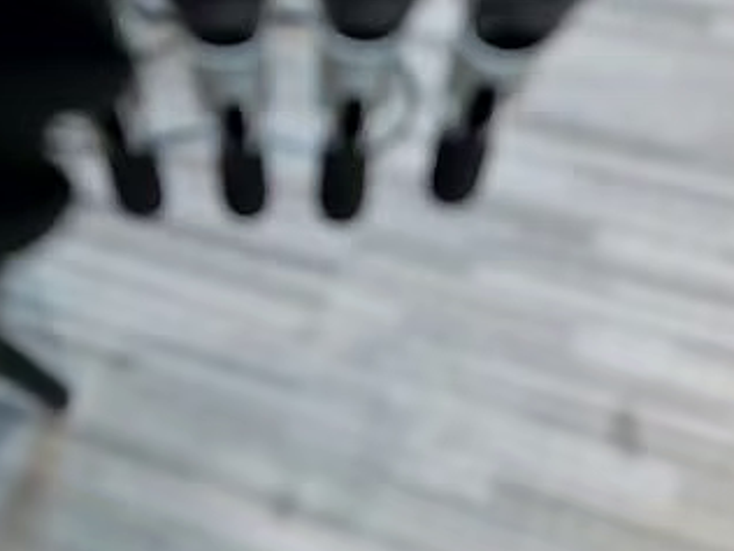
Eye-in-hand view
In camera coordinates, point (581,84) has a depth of 31 inches.
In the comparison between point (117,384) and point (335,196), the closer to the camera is point (335,196).
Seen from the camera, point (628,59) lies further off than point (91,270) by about 5 inches.
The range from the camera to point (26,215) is 3 inches.
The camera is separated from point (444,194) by 6 inches.
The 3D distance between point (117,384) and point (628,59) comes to 24 inches.
